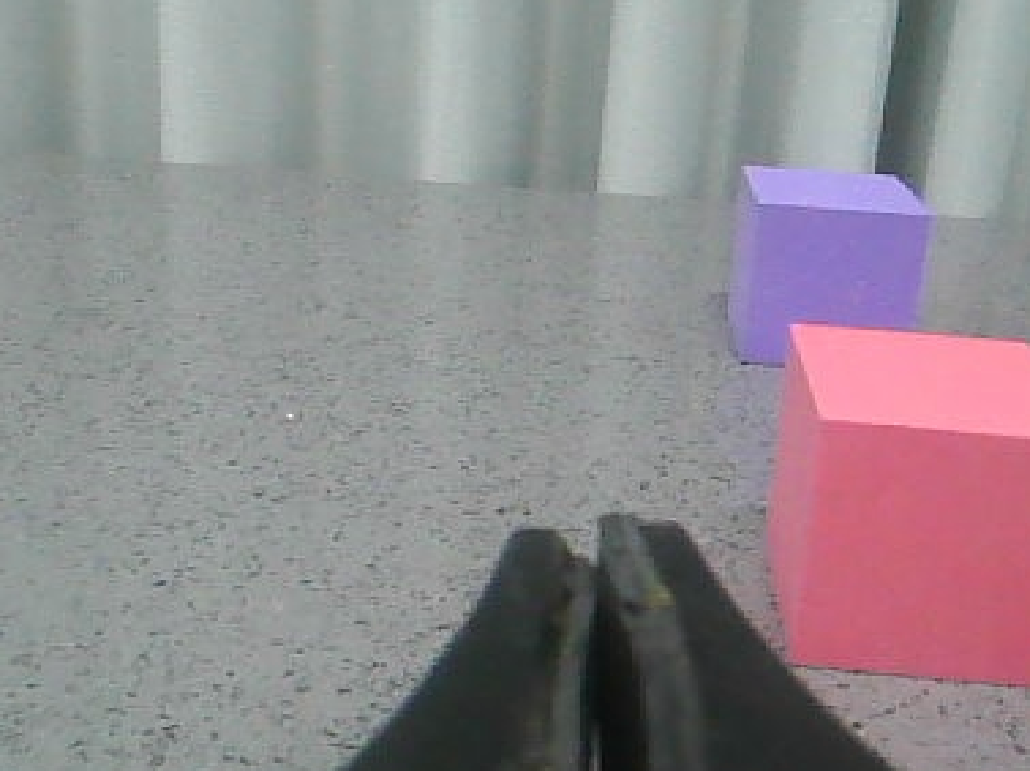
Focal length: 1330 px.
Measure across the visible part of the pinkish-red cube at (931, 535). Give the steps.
Actual size ≈ 8.0 cm
Edges: (918, 673), (950, 336)
Size in pixels = sqrt((950 - 918)^2 + (673 - 336)^2) = 339 px
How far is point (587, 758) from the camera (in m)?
0.099
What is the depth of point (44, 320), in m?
0.471
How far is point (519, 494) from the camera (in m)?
0.369
